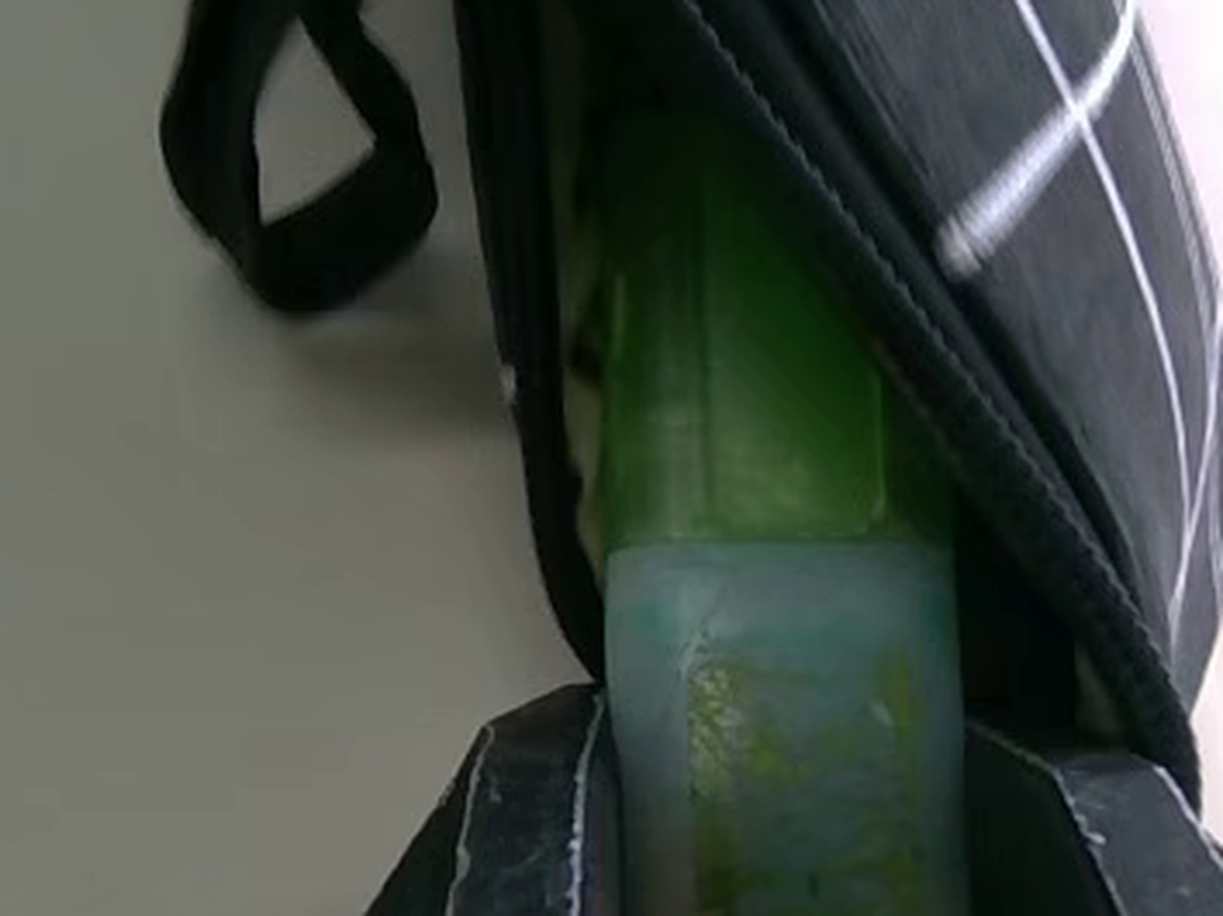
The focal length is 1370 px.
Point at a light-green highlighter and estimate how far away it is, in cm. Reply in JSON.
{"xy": [758, 447], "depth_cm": 8.8}
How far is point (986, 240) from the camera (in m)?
0.085
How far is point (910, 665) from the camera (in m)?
0.087
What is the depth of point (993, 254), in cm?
8.5
